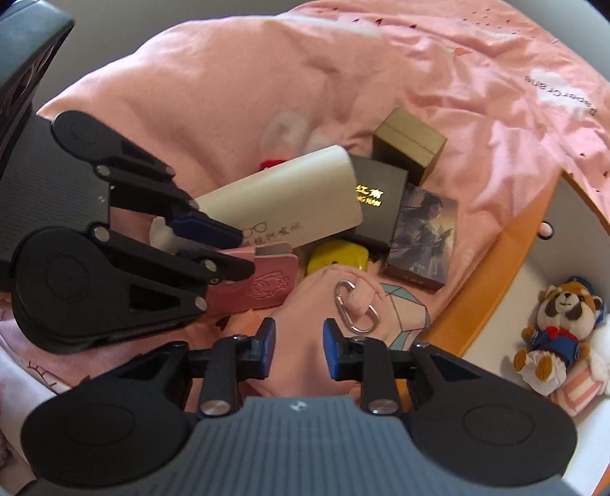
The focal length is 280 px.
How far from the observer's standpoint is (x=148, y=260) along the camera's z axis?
11.1 centimetres

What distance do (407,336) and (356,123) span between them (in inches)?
8.39

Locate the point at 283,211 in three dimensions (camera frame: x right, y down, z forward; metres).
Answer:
(-0.011, -0.031, 0.190)

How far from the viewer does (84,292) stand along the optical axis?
0.256 ft

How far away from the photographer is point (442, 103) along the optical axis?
0.280m

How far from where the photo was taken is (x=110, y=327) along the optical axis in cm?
7.9

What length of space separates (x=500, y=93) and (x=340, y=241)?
1.171 ft

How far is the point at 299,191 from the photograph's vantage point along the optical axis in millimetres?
185

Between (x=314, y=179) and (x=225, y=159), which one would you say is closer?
(x=314, y=179)

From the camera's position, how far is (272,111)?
0.220 m

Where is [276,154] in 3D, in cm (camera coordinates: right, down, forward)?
(-2.0, -8.9, 23.7)

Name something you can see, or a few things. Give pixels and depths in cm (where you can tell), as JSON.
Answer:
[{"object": "black box", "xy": [376, 202], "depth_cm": 23.7}, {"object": "pink pouch", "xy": [263, 284], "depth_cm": 20.1}, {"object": "pink cloth bag", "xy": [324, 305]}, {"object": "silver carabiner", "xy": [357, 307]}, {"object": "gold-brown box", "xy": [410, 143], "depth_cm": 22.8}]

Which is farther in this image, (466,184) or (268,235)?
(466,184)

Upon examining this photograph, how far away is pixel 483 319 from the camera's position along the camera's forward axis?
0.375ft

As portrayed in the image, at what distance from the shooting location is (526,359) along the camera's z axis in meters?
0.177

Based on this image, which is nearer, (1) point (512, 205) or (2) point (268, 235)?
(2) point (268, 235)

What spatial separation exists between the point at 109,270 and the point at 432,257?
9.12 inches
